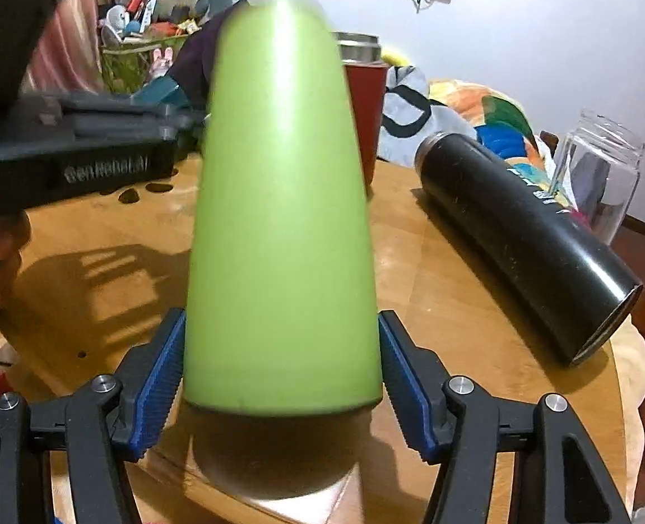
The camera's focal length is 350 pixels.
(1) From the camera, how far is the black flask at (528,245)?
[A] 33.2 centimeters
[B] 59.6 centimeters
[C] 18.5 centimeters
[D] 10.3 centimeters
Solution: C
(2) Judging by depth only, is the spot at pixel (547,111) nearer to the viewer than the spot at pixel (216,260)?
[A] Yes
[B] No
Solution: B
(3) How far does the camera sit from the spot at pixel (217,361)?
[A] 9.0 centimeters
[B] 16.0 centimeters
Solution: A
